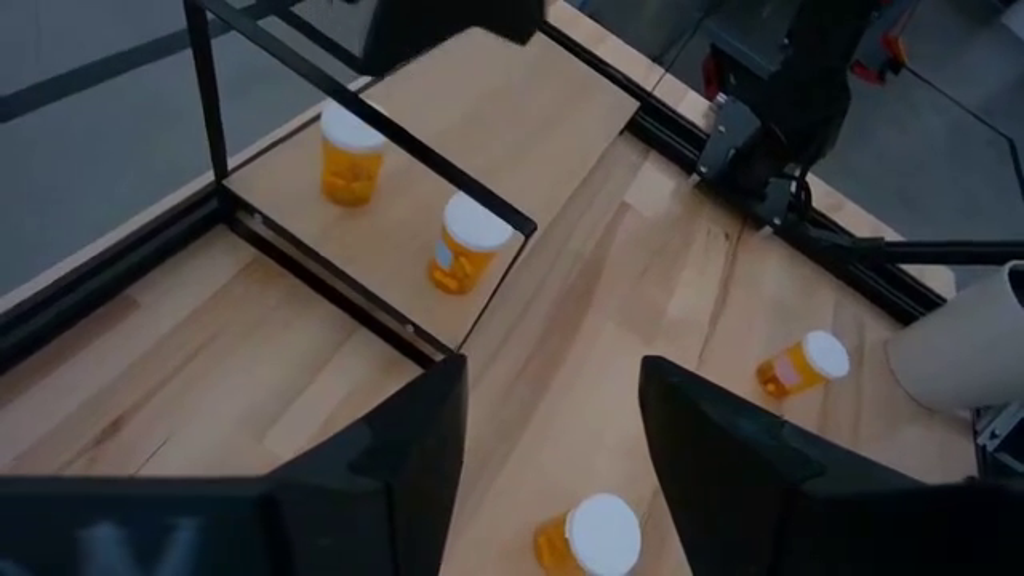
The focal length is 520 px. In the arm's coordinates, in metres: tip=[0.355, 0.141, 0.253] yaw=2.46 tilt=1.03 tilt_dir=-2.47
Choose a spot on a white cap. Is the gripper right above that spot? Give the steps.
White cap: at (602, 525)
Where the gripper would land: (387, 574)
Offset right in the image: about 0.111 m
Offset up in the image: about 0.022 m
Image right, in the arm's axes = (cos(yaw), sin(yaw)) = (cos(2.46), sin(2.46)) = (-0.777, 0.630)
Image up, in the arm's axes = (-sin(yaw), cos(yaw)) = (-0.630, -0.777)
Move = offset right * image right + offset up * image up = 0.111 * (-0.777, 0.630) + 0.022 * (-0.630, -0.777) = (-0.100, 0.053) m
Goal = tip + move = (0.355, 0.141) + (-0.100, 0.053) = (0.255, 0.194) m
Distance to move = sqrt((-0.100)^2 + 0.053^2) = 0.113 m
Lined up (within 0.02 m)? 0.113 >= 0.02, so no
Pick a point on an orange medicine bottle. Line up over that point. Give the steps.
Orange medicine bottle: at (812, 362)
Where the gripper would land: (387, 574)
Offset right in the image: about 0.331 m
Offset up in the image: about 0.170 m
Image right, in the arm's axes = (cos(yaw), sin(yaw)) = (cos(2.46), sin(2.46)) = (-0.777, 0.630)
Image up, in the arm's axes = (-sin(yaw), cos(yaw)) = (-0.630, -0.777)
Move = offset right * image right + offset up * image up = 0.331 * (-0.777, 0.630) + 0.170 * (-0.630, -0.777) = (-0.364, 0.076) m
Goal = tip + move = (0.355, 0.141) + (-0.364, 0.076) = (-0.009, 0.217) m
Distance to move = sqrt((-0.364)^2 + 0.076^2) = 0.372 m
Lined up already (within 0.02 m)? 0.372 >= 0.02, so no
